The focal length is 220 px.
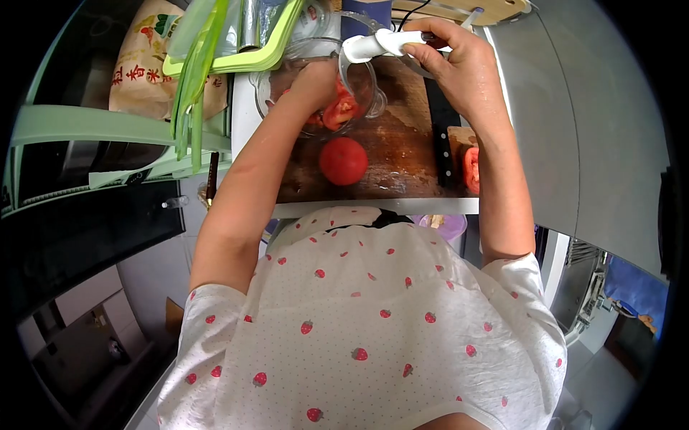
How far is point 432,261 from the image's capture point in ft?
0.662

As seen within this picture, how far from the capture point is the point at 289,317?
0.152m

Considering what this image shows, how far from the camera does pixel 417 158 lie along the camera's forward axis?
1.289 ft

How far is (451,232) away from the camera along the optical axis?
124.2cm

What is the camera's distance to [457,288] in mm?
173

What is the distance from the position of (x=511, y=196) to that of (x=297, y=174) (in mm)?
353

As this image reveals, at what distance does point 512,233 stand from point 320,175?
333 millimetres

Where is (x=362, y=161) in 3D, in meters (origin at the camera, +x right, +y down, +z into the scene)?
(0.038, -0.103, 0.354)

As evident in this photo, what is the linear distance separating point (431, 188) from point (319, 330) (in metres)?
0.355

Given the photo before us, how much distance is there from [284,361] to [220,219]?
5.86 inches

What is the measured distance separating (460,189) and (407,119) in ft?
0.577

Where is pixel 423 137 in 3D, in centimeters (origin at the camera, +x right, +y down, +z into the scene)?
(16.3, -16.8, 38.2)

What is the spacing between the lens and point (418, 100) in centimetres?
36.6

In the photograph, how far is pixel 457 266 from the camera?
209 millimetres

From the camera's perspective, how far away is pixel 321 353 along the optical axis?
0.129m

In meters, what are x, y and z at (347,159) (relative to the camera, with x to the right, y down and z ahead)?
(0.013, -0.104, 0.346)

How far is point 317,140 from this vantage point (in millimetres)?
406

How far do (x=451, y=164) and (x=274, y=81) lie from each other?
15.29 inches
